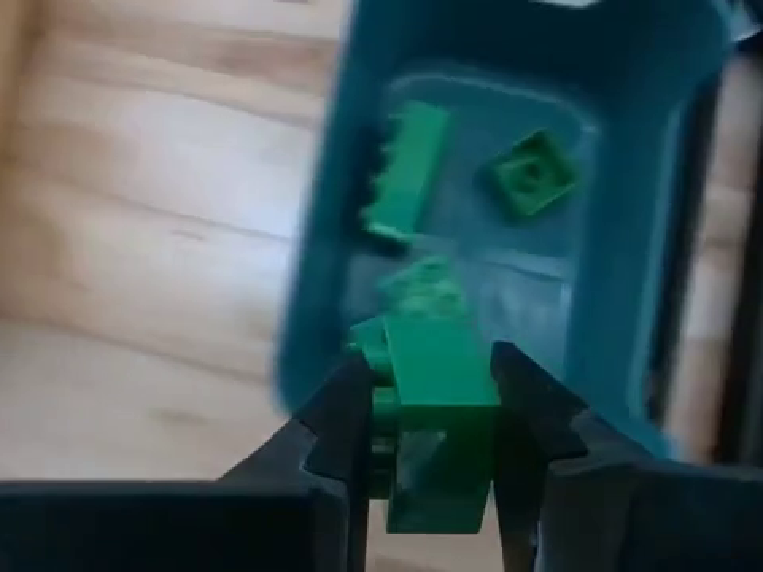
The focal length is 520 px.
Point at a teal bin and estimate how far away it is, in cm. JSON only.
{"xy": [588, 73], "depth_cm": 24.7}
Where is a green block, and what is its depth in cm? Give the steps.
Pixel: (534, 173)
Edges: (504, 196), (564, 153)
Size in the image = sqrt((564 - 504)^2 + (196 - 153)^2) = 74 px
Real size ≈ 3.5 cm
Depth = focal length * real size / size in the image = 520 * 3.5 / 74 = 24.6 cm
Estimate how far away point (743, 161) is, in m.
0.27
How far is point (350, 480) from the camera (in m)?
0.06
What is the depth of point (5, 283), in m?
0.26
